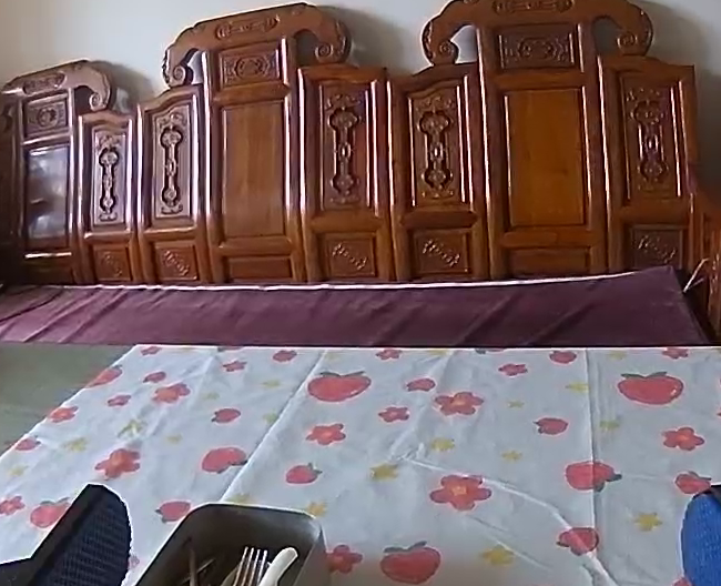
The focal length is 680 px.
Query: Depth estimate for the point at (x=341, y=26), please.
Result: Roughly 1556 millimetres from the viewpoint.
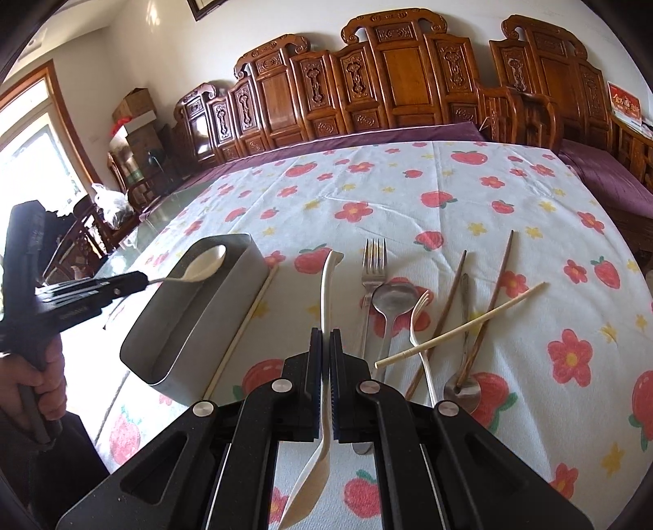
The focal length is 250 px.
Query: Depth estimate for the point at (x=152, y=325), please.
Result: Roughly 268 millimetres from the viewpoint.
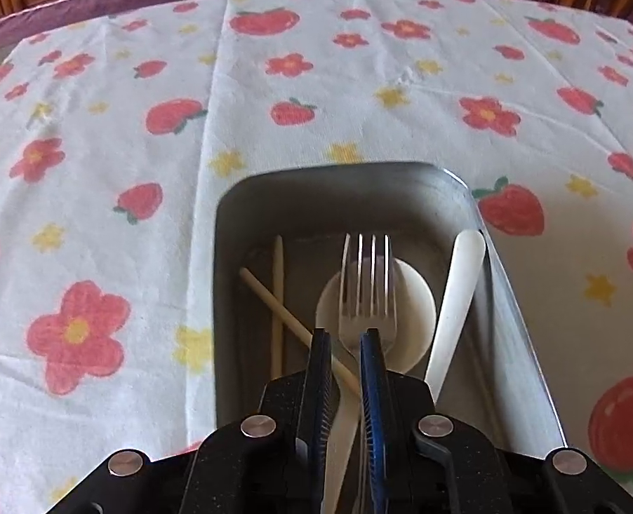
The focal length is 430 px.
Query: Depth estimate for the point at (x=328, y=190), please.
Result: Roughly 217 millimetres from the viewpoint.
